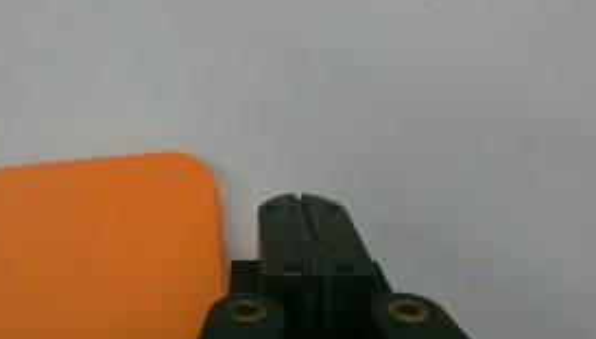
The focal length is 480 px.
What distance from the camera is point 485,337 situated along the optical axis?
0.430ft

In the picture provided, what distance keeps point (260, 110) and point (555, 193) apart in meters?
0.10

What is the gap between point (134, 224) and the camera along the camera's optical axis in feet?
0.43

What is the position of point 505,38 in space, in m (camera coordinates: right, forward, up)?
(0.080, 0.195, 0.050)

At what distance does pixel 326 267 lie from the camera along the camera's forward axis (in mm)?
80

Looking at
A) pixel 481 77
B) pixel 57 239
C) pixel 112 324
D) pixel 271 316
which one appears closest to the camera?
pixel 271 316

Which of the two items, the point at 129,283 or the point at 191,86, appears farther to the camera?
the point at 191,86

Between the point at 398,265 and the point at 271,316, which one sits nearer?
the point at 271,316

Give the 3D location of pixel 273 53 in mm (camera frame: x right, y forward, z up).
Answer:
(-10, 183, 43)

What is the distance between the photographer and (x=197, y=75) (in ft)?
0.57

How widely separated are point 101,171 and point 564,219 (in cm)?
14.4

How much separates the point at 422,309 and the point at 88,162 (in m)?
0.11

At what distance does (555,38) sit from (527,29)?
0.01m

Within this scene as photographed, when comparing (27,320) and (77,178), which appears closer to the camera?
(27,320)

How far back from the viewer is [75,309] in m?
0.12

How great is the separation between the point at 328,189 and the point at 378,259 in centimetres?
2.7

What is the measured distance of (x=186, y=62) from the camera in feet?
0.58

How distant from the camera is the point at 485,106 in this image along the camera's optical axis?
0.18m

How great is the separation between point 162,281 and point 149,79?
8.1 cm

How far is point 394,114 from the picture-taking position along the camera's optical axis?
0.561 feet

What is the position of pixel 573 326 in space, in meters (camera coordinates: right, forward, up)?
(0.076, 0.135, -0.044)

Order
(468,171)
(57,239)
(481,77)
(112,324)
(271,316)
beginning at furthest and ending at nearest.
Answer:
(481,77) → (468,171) → (57,239) → (112,324) → (271,316)

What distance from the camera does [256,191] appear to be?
0.494ft
